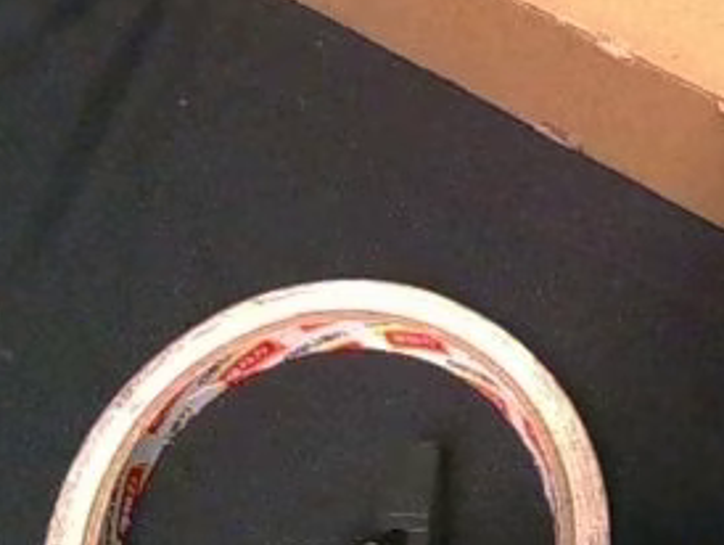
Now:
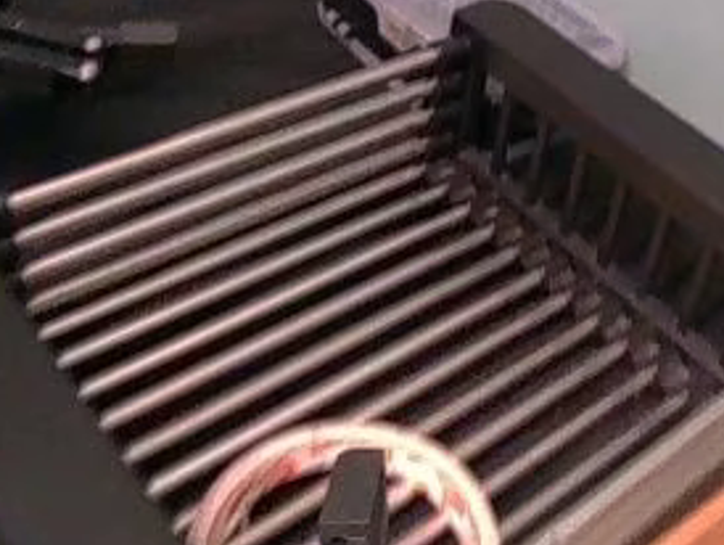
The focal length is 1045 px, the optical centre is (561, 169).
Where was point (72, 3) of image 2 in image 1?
out of view
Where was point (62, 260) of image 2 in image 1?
out of view
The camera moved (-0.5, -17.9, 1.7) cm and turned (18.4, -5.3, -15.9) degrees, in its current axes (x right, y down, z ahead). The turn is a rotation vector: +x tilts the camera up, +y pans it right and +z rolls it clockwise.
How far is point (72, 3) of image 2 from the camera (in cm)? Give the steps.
In image 1: out of view, so can't triangulate
Depth: about 56.1 cm
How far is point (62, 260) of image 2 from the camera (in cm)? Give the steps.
In image 1: out of view, so can't triangulate
Depth: about 35.8 cm
